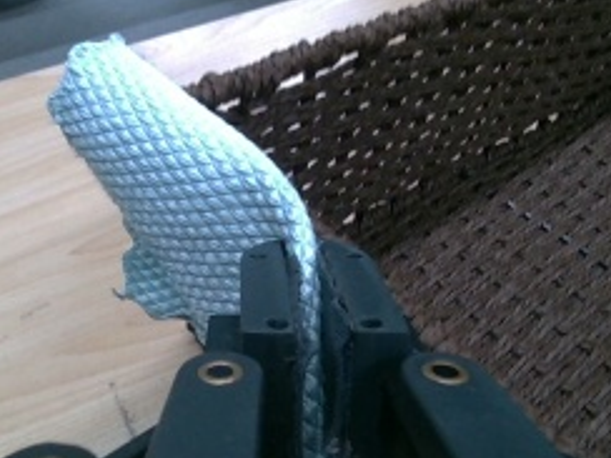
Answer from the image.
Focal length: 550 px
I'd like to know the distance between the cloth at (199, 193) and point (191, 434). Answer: 60mm
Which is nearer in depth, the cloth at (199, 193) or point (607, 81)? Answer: The cloth at (199, 193)
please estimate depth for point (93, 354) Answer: 231mm
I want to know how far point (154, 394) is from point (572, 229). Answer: 230mm
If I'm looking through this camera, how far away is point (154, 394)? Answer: 222mm
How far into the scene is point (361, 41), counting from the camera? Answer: 206mm
